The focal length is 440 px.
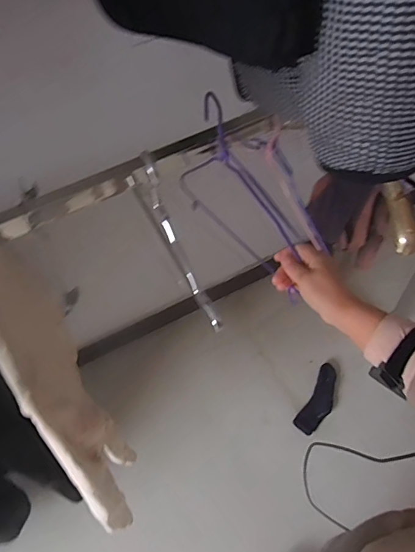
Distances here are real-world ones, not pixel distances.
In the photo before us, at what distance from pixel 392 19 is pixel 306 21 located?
0.053 metres

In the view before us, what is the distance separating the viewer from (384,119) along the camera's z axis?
292 millimetres

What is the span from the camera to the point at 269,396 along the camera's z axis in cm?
149.3

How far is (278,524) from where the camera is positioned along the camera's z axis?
1389 mm

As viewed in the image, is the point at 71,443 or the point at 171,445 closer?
the point at 71,443

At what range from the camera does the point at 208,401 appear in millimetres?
1542

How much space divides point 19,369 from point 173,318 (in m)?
0.931

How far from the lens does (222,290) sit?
1.530m

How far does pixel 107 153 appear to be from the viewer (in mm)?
933

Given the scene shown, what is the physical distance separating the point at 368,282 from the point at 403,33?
119.7cm

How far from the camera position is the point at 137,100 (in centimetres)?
88.0

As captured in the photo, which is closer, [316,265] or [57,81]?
[316,265]

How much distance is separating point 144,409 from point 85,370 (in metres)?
0.251

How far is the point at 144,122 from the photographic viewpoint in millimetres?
904

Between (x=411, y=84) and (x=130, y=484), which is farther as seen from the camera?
(x=130, y=484)

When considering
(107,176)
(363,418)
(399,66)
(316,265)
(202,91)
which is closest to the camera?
(399,66)

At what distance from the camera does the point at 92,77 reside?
2.820ft

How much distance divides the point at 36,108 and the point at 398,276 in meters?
1.047

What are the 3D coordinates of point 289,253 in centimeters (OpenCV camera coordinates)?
(10.9, -3.1, 58.3)

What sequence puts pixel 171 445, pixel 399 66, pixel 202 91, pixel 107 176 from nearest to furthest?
pixel 399 66
pixel 107 176
pixel 202 91
pixel 171 445

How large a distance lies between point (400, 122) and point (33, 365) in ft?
1.858

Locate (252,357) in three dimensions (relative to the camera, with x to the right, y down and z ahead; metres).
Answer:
(0.158, 0.285, 1.518)

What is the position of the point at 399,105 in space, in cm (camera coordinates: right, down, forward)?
(12.4, -11.1, 28.2)
